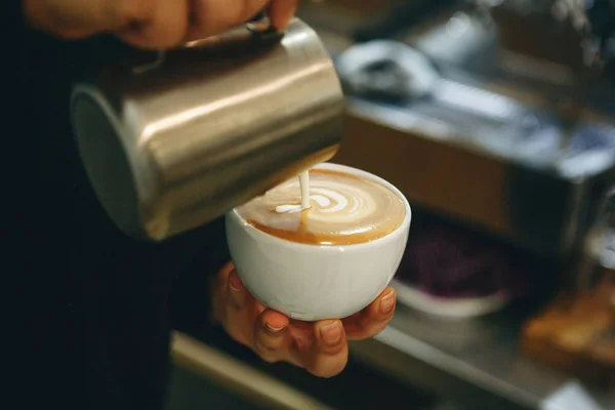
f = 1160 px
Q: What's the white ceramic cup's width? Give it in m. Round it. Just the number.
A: 0.08
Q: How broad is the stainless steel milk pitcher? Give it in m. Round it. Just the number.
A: 0.08
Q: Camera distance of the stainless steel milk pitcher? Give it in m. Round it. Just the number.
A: 0.56
